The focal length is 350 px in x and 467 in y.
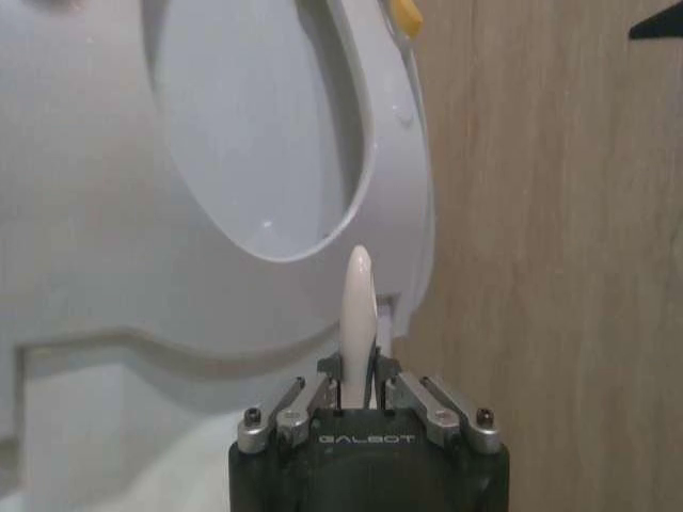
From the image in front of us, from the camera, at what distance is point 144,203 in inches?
8.84

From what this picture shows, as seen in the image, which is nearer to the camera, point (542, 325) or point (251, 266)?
point (251, 266)

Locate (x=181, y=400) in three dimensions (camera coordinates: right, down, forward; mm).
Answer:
(-128, 81, 269)

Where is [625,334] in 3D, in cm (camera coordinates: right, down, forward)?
(42.0, 8.1, 51.2)

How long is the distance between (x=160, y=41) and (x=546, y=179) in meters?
0.595

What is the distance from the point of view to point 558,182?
1.917 ft

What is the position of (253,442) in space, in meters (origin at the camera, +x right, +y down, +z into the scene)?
(-0.031, 0.045, 0.115)

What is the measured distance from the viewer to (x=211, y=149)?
32.1cm

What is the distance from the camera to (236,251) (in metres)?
0.258

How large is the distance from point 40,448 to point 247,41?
0.311m

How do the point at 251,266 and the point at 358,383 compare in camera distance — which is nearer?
the point at 358,383

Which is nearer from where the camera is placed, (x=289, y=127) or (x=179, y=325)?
(x=179, y=325)

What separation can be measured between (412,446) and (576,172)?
1.950ft

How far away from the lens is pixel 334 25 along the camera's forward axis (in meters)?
0.381

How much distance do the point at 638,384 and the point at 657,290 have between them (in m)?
0.106

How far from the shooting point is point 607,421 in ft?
1.730

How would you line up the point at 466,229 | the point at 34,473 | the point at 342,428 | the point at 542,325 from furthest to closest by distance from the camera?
the point at 466,229 > the point at 542,325 > the point at 34,473 > the point at 342,428

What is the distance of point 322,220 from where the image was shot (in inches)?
15.10

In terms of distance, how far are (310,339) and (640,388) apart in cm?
50.1

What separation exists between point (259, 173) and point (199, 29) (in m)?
0.118

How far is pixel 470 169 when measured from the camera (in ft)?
2.320

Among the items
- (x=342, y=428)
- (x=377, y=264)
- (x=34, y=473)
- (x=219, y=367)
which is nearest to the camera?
(x=342, y=428)

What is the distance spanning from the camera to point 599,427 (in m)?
0.535
